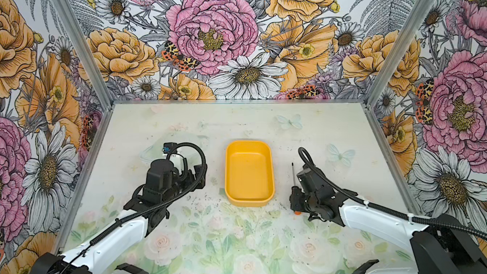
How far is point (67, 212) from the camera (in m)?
0.965
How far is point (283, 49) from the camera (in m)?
1.076
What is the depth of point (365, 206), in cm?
58.7
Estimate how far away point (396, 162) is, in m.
1.098
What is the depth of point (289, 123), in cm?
117.0
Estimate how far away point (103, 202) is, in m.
0.929
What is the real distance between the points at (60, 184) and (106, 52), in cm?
51.8
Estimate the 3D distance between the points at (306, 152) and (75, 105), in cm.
84.3
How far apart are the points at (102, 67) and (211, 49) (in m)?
0.458
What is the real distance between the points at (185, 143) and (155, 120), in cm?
49.7
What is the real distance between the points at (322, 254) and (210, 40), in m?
0.824
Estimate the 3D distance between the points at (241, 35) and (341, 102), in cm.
57.4
